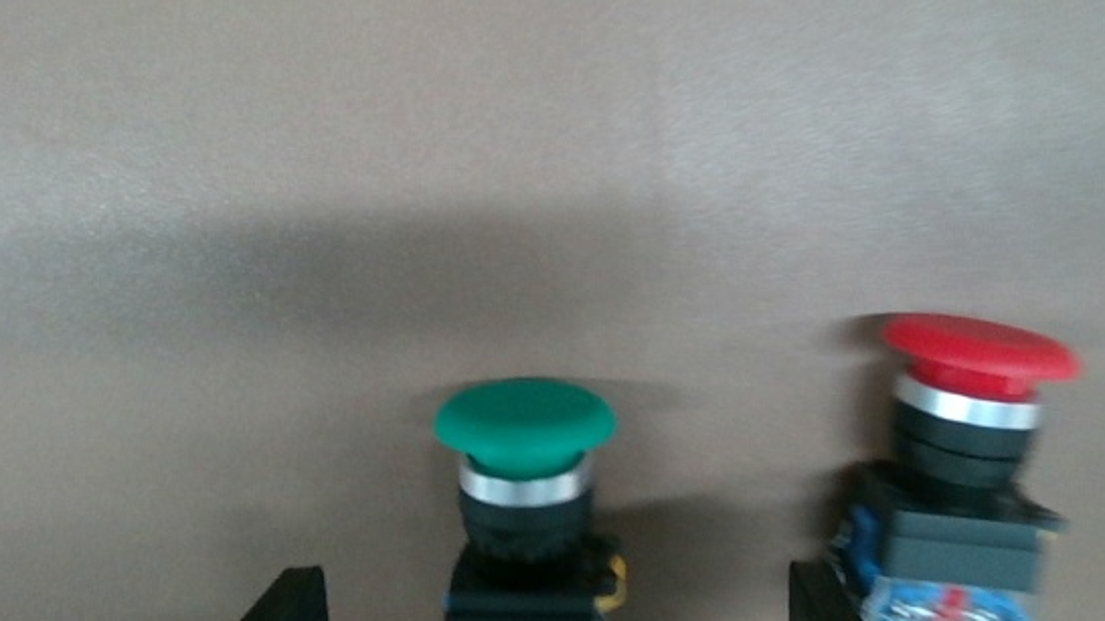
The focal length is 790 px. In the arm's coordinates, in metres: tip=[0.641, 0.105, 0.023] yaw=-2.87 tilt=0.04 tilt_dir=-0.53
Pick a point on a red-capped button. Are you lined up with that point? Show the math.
Red-capped button: pixel (966, 470)
Going straight down, the gripper lands at: (558, 573)
Offset right in the image ≈ 0.086 m
Offset up in the image ≈ 0.022 m
Image right, in the arm's axes = (cos(yaw), sin(yaw)) = (cos(-2.87), sin(-2.87)) = (-0.963, -0.268)
Image up, in the arm's axes = (-sin(yaw), cos(yaw)) = (0.268, -0.963)
Move = offset right · image right + offset up · image up = 0.086 · (-0.963, -0.268) + 0.022 · (0.268, -0.963) = (-0.077, -0.044) m
New position = tip + move = (0.641, 0.105) + (-0.077, -0.044) = (0.564, 0.061) m
Length of the move = √((-0.077)² + (-0.044)²) = 0.089 m
Lined up (within 0.02 m)? 0.089 ≥ 0.02, so no
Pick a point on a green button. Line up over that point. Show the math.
Green button: pixel (529, 565)
Going straight down, the gripper lands at: (558, 573)
Offset right in the image ≈ -0.006 m
Offset up in the image ≈ 0.002 m
Image right, in the arm's axes = (cos(yaw), sin(yaw)) = (cos(-2.87), sin(-2.87)) = (-0.963, -0.268)
Image up, in the arm's axes = (-sin(yaw), cos(yaw)) = (0.268, -0.963)
Move = offset right · image right + offset up · image up = -0.006 · (-0.963, -0.268) + 0.002 · (0.268, -0.963) = (0.006, 0.000) m
New position = tip + move = (0.641, 0.105) + (0.006, 0.000) = (0.647, 0.105) m
Length of the move = √(0.006² + 0.000²) = 0.006 m
Already lined up (within 0.02 m)? 0.006 < 0.02, so yes
